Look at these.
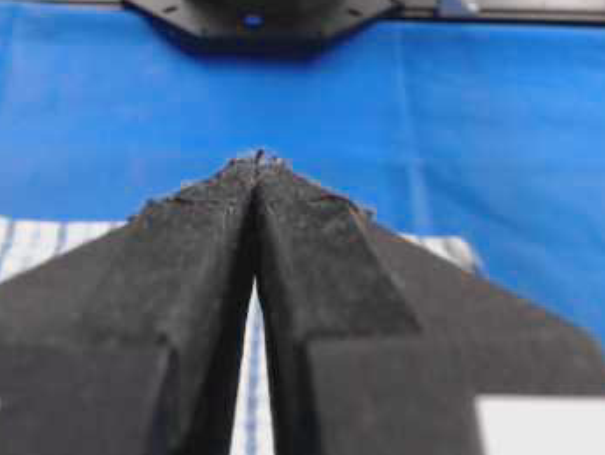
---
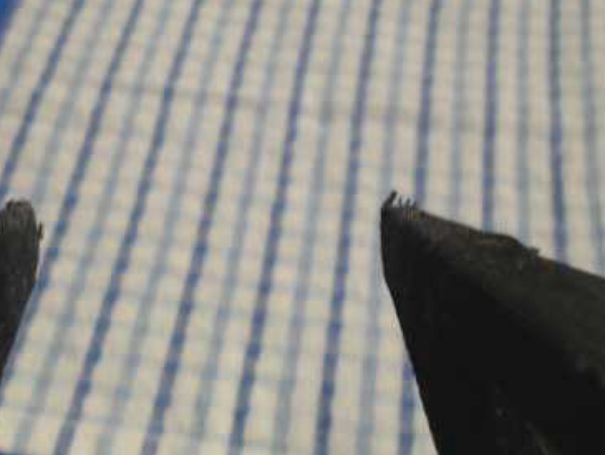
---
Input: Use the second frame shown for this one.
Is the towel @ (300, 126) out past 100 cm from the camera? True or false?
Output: False
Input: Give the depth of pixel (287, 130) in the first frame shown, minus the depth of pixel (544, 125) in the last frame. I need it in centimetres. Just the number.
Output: 24.8
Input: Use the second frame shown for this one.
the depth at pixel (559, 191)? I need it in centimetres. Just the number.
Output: 40.1
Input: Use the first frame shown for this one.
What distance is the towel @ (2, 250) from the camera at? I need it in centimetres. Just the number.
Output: 56.5
